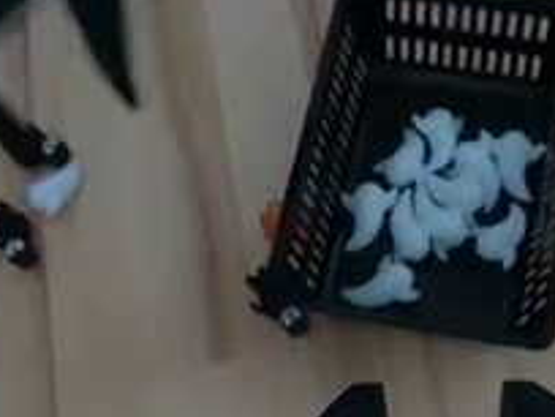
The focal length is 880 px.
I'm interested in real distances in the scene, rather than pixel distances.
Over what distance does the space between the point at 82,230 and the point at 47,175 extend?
3.4 centimetres

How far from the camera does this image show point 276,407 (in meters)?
0.38

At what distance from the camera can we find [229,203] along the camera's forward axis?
42.1 centimetres

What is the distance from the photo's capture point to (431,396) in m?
0.37

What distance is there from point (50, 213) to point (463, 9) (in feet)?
0.69

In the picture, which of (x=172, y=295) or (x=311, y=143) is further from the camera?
(x=172, y=295)

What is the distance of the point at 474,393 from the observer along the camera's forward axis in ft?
1.21

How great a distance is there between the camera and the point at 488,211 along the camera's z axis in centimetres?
39.5

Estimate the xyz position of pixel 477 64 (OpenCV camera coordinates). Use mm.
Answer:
(95, -67, 418)

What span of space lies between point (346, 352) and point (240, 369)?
0.05 metres

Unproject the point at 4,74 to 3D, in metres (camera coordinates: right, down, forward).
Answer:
(-0.137, -0.066, 0.469)

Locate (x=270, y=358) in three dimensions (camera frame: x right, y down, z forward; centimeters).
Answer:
(-0.2, 6.6, 38.9)

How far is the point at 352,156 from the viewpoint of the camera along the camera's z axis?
412 millimetres

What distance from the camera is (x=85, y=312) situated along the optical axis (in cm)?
41.0

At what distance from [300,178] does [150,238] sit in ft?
0.30

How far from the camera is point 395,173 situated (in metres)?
0.40

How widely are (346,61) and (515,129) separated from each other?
0.279ft

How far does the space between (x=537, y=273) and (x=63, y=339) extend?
21.0 centimetres

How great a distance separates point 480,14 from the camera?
0.39 m
